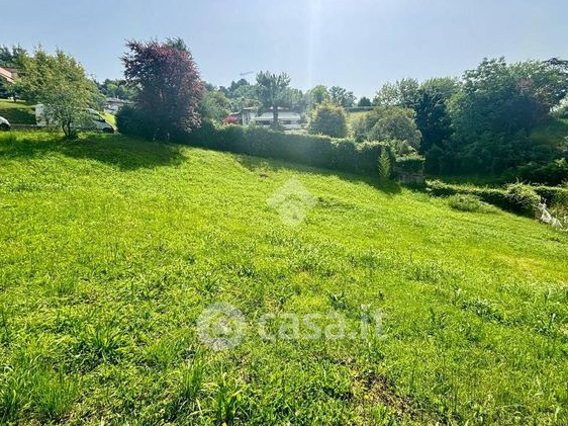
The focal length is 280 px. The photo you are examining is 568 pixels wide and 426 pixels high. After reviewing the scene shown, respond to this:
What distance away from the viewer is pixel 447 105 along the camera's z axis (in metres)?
29.0

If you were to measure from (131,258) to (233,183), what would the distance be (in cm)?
649

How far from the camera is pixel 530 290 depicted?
16.4 feet

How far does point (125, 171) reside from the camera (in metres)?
9.56

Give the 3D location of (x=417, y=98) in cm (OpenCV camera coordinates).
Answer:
(1526, -1305, 3086)

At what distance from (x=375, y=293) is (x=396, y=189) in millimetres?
11699

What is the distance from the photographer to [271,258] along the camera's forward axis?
5121 millimetres

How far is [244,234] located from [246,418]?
3946mm

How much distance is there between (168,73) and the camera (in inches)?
547

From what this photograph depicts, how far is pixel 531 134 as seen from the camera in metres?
25.5

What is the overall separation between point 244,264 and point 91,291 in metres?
2.08

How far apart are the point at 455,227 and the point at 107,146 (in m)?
13.8

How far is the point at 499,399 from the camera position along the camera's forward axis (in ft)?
8.60

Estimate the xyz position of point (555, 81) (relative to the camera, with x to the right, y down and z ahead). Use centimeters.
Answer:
(2490, -1208, 2442)

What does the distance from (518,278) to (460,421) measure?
4708 millimetres

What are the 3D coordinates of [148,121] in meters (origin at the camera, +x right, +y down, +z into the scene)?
(-7.33, -4.94, 15.12)

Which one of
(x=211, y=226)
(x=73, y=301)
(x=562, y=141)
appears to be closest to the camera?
(x=73, y=301)

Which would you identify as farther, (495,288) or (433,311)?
(495,288)

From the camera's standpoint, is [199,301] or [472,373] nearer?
[472,373]

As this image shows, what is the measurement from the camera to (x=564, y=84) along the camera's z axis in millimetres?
28171

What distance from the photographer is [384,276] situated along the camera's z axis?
489cm

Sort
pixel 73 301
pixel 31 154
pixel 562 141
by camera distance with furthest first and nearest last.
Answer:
pixel 562 141 > pixel 31 154 > pixel 73 301
